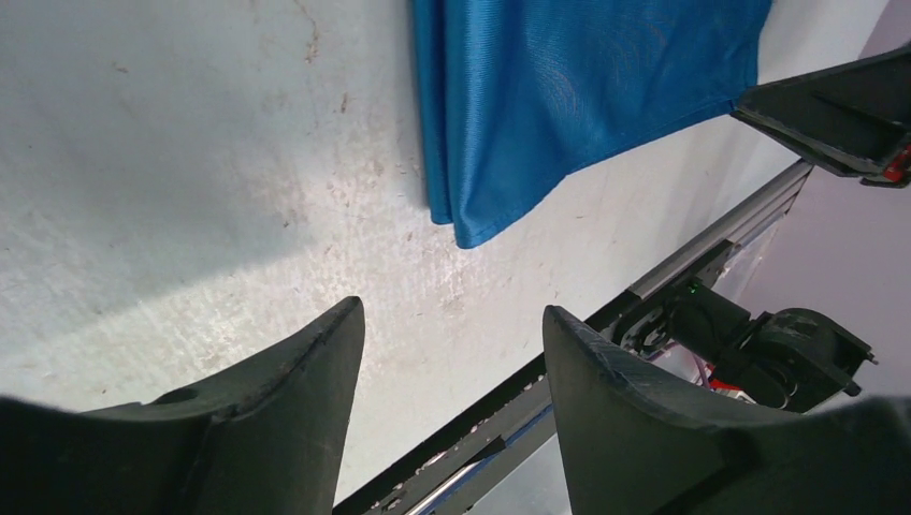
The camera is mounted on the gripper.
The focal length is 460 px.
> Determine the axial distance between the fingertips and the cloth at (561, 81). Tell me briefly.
Approx. 97 mm.
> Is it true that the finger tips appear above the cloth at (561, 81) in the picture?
No.
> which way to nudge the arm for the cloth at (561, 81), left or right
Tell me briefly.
The cloth at (561, 81)? right.
